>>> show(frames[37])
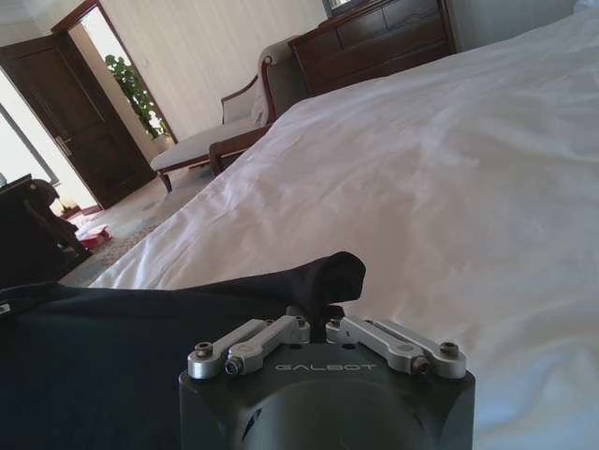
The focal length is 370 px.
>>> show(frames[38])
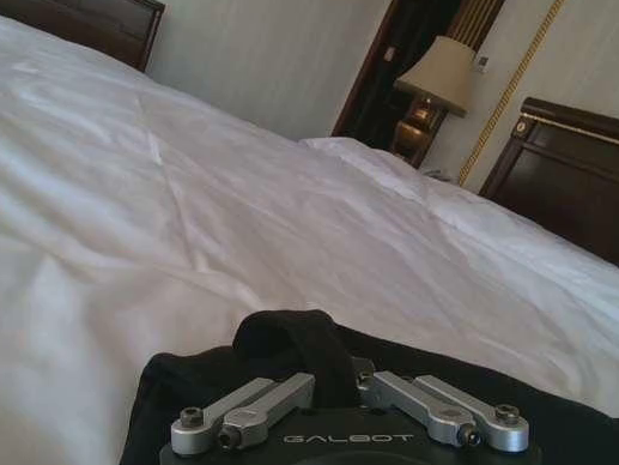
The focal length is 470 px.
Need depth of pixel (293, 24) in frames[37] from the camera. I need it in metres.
3.27
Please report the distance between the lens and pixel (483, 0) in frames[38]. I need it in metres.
2.80
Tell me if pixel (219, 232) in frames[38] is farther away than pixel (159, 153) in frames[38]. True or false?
False.
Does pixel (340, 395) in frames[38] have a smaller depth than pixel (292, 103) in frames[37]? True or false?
True.
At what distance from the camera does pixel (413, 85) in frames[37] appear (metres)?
1.04
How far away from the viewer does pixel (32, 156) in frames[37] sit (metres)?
4.58
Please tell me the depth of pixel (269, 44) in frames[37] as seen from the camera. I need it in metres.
3.45
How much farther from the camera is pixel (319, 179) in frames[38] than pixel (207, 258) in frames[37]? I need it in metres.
0.41
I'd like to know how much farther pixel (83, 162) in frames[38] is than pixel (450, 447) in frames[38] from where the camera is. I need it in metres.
0.39
